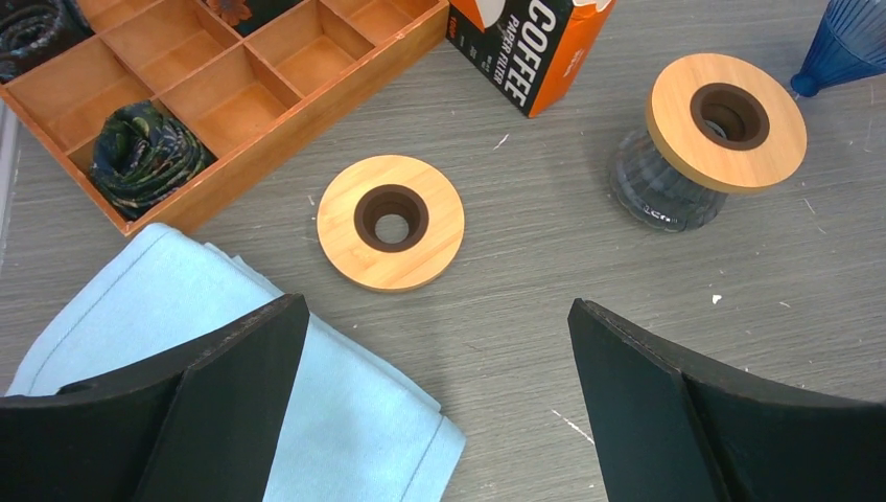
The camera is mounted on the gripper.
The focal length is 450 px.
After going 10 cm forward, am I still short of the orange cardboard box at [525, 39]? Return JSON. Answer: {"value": true}
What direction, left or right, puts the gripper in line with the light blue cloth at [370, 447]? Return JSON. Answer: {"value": "left"}
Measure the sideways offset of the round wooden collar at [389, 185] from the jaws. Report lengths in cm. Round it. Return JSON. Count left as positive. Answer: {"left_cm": 4}
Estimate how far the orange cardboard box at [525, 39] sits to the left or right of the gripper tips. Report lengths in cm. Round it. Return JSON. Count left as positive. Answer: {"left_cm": -7}
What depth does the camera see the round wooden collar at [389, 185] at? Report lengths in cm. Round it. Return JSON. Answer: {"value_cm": 38}
